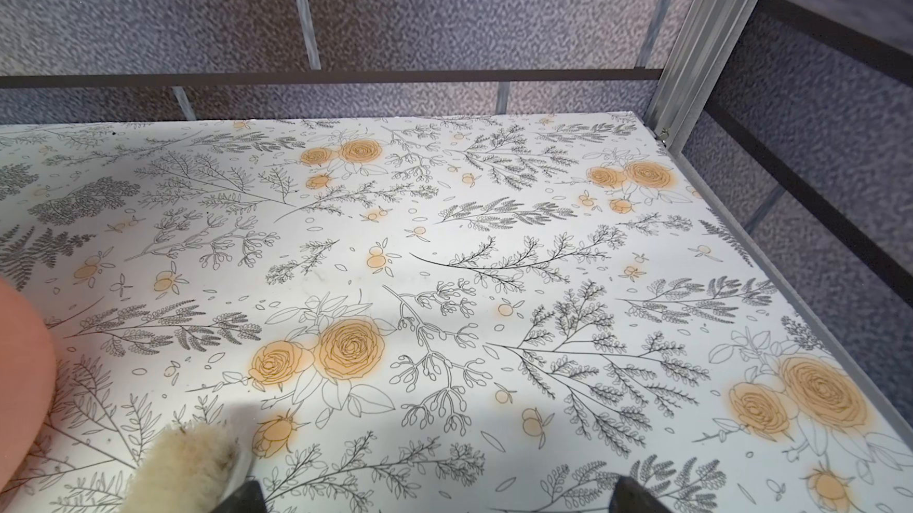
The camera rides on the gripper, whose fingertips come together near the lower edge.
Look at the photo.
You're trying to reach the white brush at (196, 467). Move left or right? left
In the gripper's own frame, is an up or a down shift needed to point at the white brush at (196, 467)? down
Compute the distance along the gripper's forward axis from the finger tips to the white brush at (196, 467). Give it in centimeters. about 3.2 cm
